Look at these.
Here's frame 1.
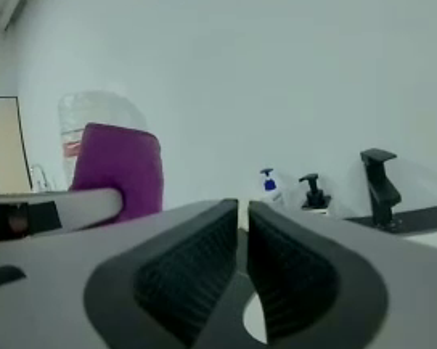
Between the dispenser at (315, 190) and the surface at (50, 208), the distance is 60.8 cm.
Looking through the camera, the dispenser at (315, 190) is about 64.3 cm away.
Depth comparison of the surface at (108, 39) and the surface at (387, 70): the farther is the surface at (108, 39).
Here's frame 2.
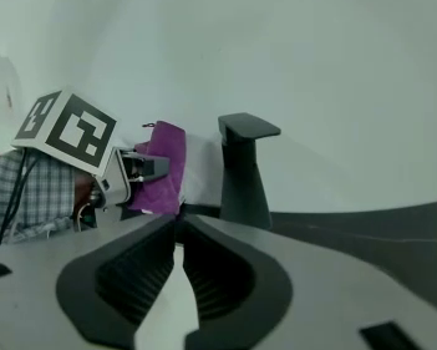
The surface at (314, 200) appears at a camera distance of 32.5 cm.
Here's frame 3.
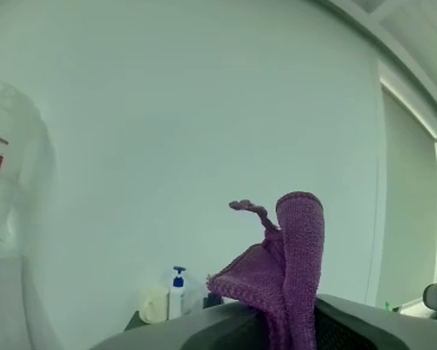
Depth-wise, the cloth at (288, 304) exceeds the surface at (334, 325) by 2.0 cm.
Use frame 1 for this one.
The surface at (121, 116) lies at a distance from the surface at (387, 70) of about 102.4 cm.
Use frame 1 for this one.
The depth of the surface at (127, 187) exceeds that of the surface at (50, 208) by 4.6 cm.
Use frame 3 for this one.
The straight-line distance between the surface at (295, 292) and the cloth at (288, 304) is 0.7 cm.
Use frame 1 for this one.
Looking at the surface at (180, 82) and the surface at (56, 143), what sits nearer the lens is the surface at (180, 82).
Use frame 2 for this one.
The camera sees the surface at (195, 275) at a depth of 10.5 cm.
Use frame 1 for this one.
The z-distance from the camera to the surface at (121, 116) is 103.8 cm.
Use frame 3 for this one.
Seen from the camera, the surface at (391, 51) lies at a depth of 95.8 cm.
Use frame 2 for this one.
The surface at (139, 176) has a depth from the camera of 21.3 cm.
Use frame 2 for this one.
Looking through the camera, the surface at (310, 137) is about 27.5 cm away.
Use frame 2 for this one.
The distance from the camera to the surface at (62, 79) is 34.0 cm.
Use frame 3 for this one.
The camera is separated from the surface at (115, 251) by 56.3 cm.
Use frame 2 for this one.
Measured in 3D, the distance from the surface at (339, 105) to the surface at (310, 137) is 6.2 cm.
